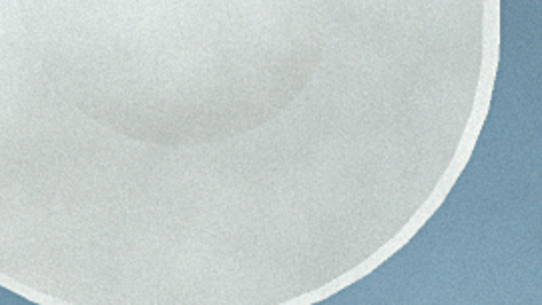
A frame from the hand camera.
the surface at (x=330, y=237) camera range (millimetres): 207
estimated depth of the bowl at (x=159, y=65) (millimetres): 214
Euclidean distance the surface at (x=135, y=63) to the bowl at (x=159, y=65) (millimetres): 5
sensor-to-surface at (x=135, y=63) distance (millimetres): 214
